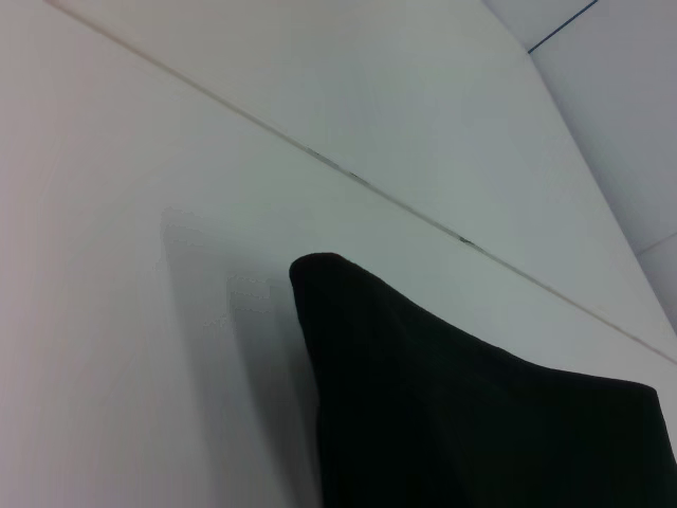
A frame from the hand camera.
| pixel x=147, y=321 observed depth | 20 centimeters |
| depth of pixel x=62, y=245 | 19 centimeters |
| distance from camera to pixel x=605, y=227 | 74 centimeters |
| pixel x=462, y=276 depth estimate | 39 centimeters |
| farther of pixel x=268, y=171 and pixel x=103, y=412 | pixel x=268, y=171 |
